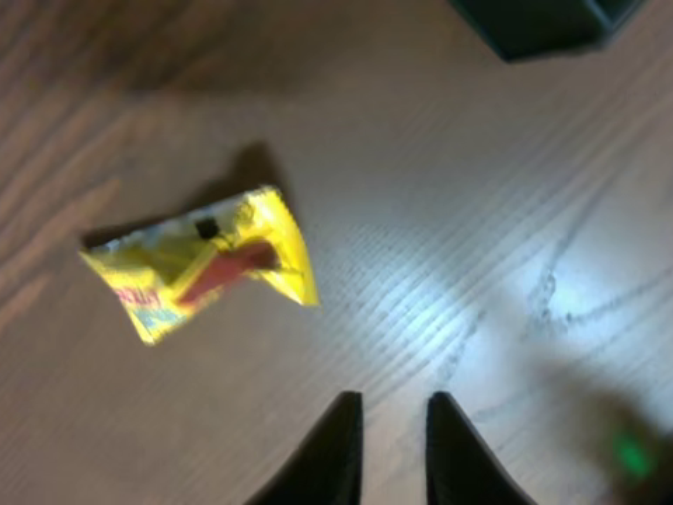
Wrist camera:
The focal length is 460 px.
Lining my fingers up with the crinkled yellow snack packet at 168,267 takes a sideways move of 9.4 cm left.
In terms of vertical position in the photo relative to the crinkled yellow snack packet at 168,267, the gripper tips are further down.
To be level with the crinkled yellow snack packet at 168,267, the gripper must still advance 10.0 cm.
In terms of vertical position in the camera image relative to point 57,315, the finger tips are further down.
